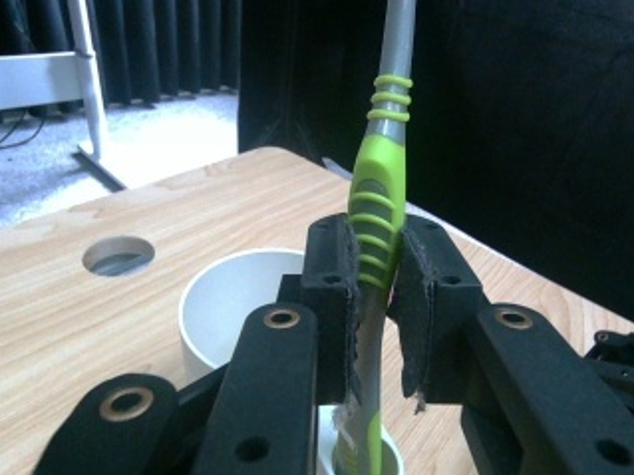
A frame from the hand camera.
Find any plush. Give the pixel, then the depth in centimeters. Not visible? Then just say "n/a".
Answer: n/a
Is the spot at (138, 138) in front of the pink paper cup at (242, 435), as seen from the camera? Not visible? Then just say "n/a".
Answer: n/a
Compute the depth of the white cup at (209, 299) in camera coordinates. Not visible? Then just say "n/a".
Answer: Estimated at 18.9 cm.
